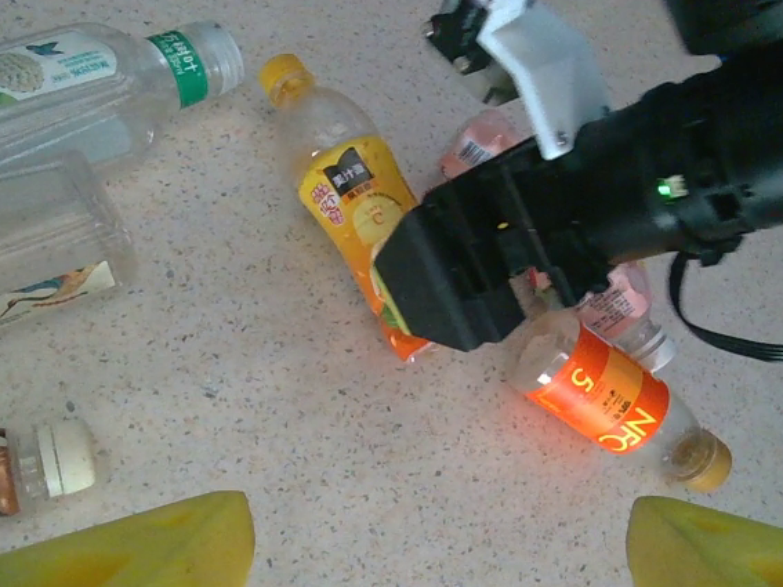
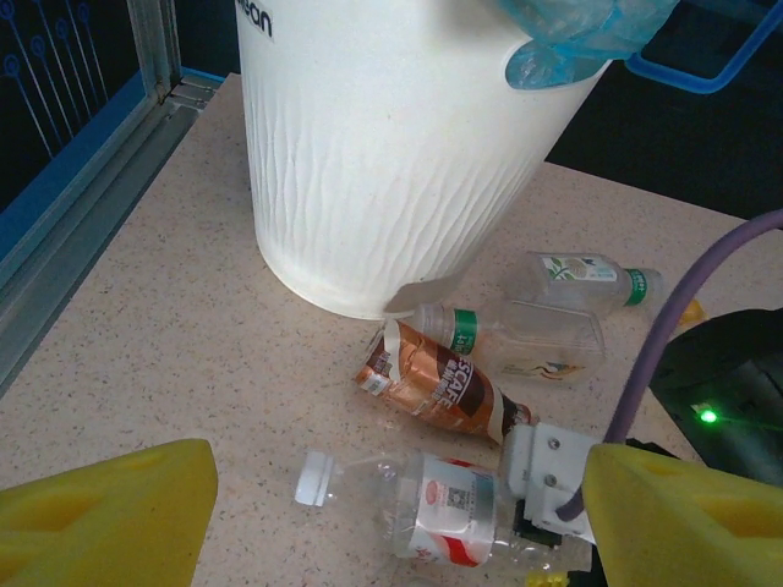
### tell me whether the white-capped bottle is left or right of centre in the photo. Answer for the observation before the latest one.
left

